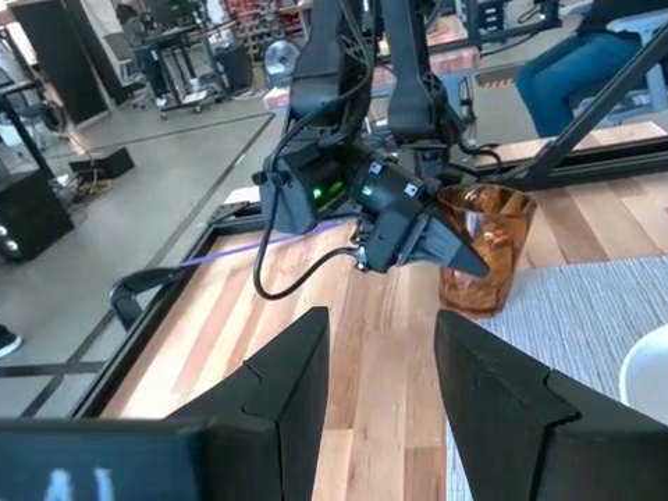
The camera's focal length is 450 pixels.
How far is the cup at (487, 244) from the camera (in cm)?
44.7
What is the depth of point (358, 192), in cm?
42.7
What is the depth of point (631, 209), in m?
0.585
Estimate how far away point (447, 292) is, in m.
0.465
